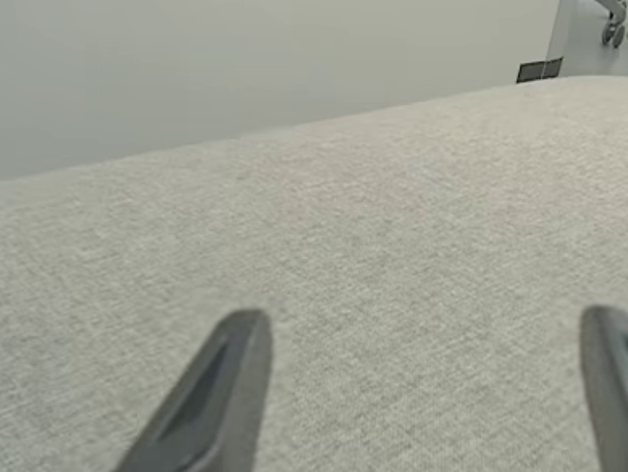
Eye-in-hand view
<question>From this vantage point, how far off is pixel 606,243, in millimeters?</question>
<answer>272 mm</answer>
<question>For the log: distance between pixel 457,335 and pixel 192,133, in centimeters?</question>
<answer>40.3 cm</answer>
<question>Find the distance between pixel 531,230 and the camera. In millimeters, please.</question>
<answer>277 mm</answer>
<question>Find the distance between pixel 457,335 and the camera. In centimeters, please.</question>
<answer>21.2 cm</answer>
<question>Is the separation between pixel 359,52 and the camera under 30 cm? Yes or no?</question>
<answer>no</answer>
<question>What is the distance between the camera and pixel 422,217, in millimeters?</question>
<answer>280 mm</answer>
